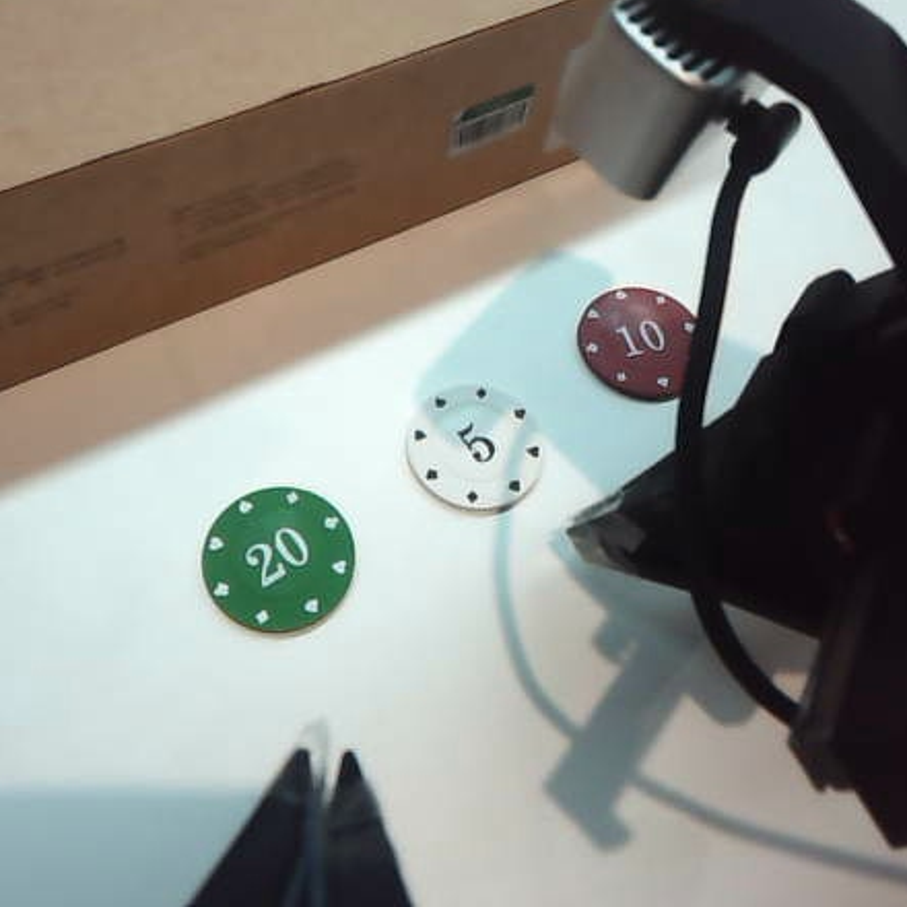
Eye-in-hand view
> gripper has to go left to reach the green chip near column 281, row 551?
yes
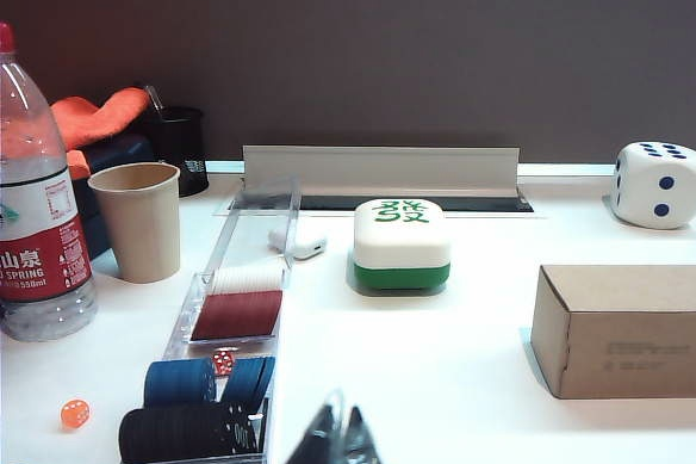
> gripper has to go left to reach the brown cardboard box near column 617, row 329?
no
